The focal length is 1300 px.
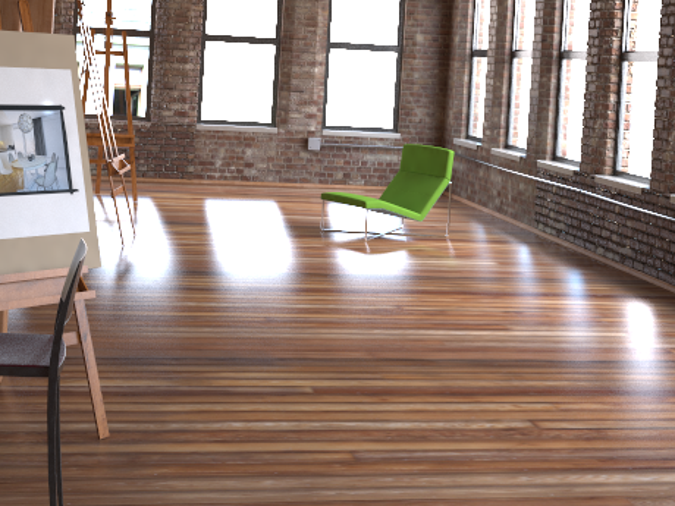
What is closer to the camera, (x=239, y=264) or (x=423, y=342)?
(x=423, y=342)

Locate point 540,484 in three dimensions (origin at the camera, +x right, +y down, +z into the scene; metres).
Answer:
(0.75, 0.85, 4.93)

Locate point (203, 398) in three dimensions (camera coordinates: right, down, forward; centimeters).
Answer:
(-59, 63, 589)

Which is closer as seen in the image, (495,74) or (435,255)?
(435,255)

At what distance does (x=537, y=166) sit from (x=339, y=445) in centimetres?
741

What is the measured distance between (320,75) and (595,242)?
5438mm

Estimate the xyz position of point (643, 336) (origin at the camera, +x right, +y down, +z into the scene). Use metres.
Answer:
(1.81, 0.49, 7.74)

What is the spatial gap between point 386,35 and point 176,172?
9.83ft

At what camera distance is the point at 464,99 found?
15118 mm

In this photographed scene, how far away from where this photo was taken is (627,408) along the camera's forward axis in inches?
240

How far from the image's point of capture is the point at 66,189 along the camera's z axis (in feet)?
17.0

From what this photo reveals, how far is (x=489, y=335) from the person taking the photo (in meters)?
7.56

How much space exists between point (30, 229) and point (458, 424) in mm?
1987

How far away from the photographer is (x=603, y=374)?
6727mm

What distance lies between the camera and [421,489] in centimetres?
482

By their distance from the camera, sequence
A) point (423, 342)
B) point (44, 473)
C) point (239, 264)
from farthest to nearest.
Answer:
point (239, 264) > point (423, 342) > point (44, 473)

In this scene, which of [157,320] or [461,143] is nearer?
[157,320]

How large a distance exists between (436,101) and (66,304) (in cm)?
1255

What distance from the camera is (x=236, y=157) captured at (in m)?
15.3

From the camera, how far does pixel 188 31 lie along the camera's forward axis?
14.9 m

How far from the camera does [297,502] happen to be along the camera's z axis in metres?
4.62

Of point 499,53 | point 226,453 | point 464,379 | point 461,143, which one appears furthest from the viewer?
point 461,143

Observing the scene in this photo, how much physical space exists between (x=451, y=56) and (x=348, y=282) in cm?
693
